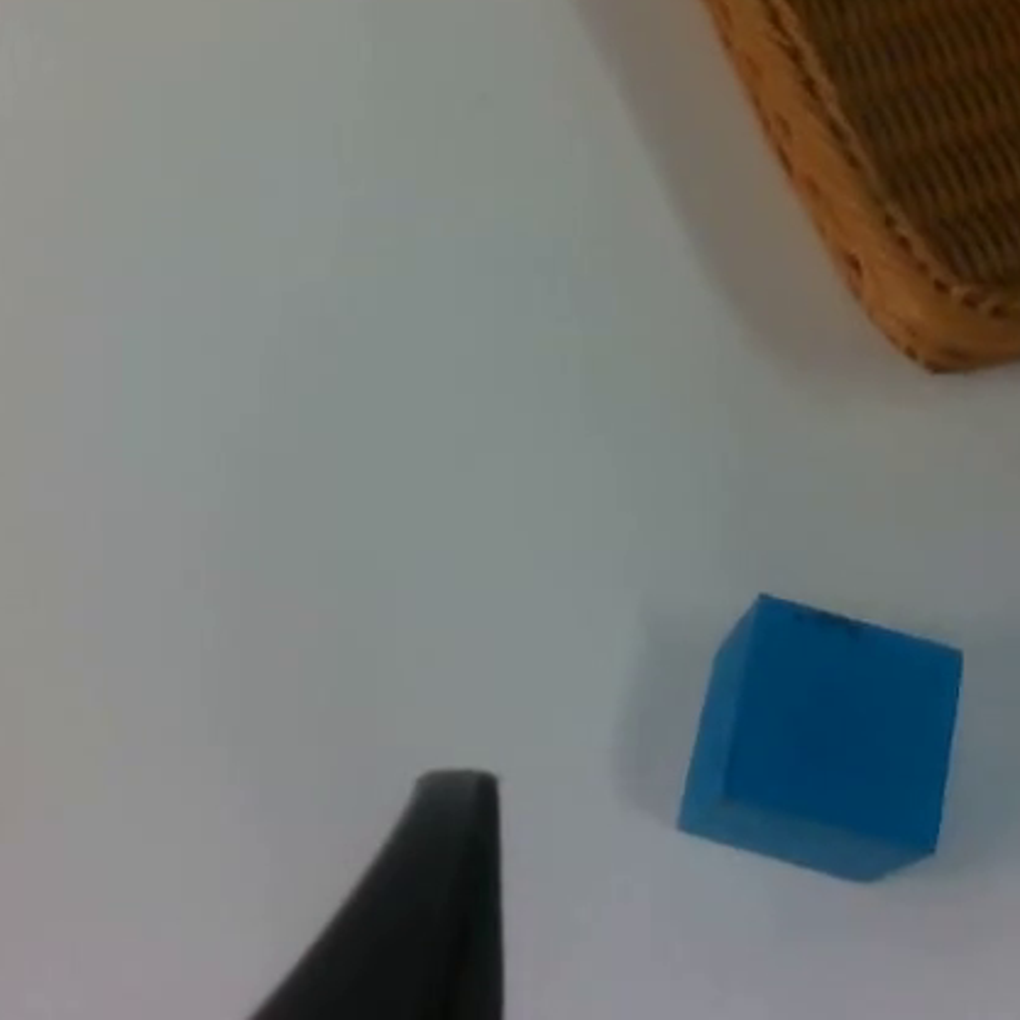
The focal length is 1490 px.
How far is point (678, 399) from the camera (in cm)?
41.7
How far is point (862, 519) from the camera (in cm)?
40.8
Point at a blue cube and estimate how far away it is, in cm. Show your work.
Pixel: (825, 732)
Edge pixels: (795, 862), (861, 622)
Size in the image = sqrt((861 - 795)^2 + (862 - 622)^2) = 249 px
Real size ≈ 6.1 cm
Depth = focal length * real size / size in the image = 1490 * 6.1 / 249 = 36.5 cm
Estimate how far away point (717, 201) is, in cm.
44.7
